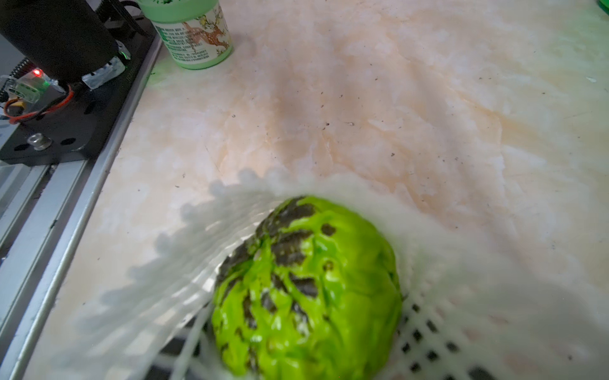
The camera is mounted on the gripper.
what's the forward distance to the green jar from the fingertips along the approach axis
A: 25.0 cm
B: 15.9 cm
B: 15.9 cm

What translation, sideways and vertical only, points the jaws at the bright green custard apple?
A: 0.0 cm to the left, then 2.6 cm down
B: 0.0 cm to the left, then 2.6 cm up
B: 0.0 cm to the left, then 2.6 cm up

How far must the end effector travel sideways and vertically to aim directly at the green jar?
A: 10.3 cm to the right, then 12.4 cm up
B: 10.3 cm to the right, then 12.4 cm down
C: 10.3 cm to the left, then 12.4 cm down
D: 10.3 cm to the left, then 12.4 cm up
D: 10.3 cm to the left, then 12.4 cm up

